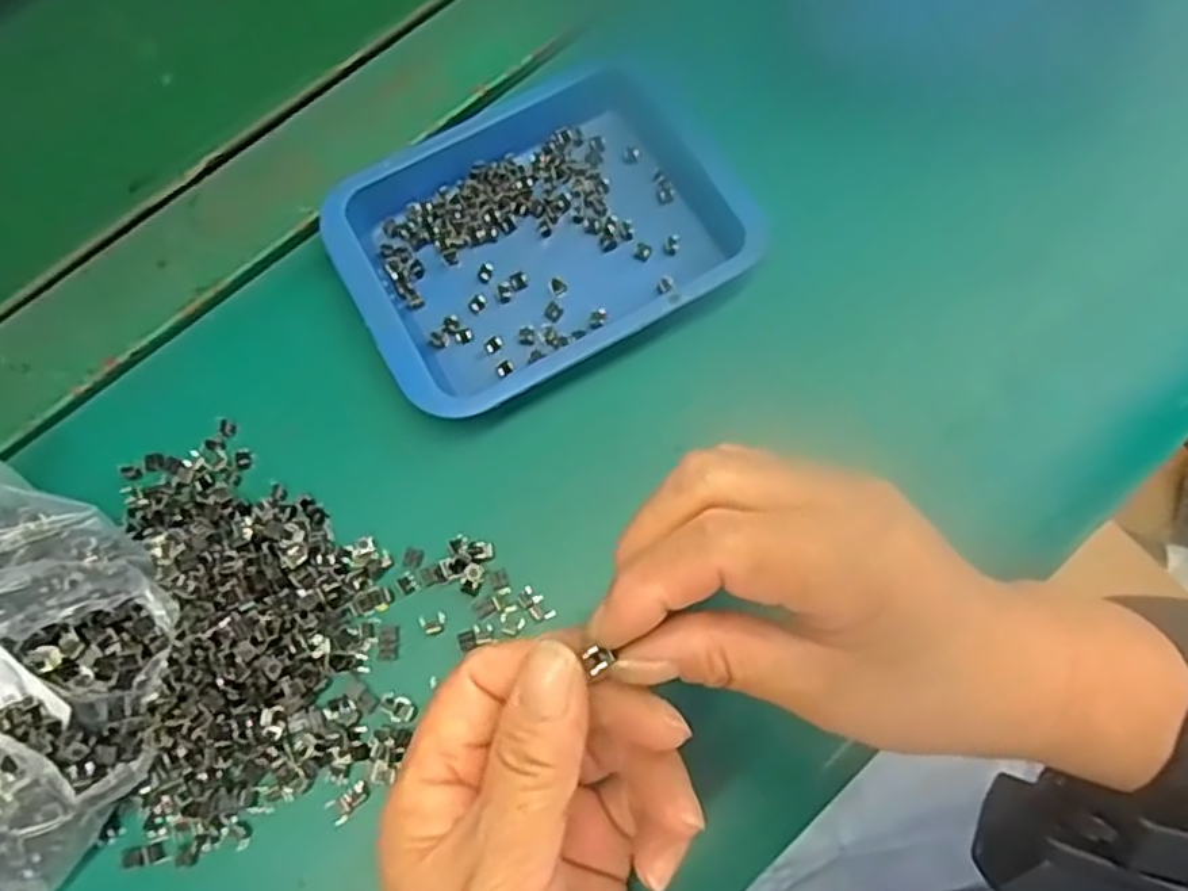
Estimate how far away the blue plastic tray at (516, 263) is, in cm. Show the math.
Edge pixels: (365, 326), (707, 143)
Actual size ≈ 16.1 cm
Size in the image = √((707 - 365)² + (326 - 143)²) = 388 px
Focal length ≈ 870 px
Depth = focal length · actual size / size in the image = 870 · 16.1 / 388 = 36.1 cm
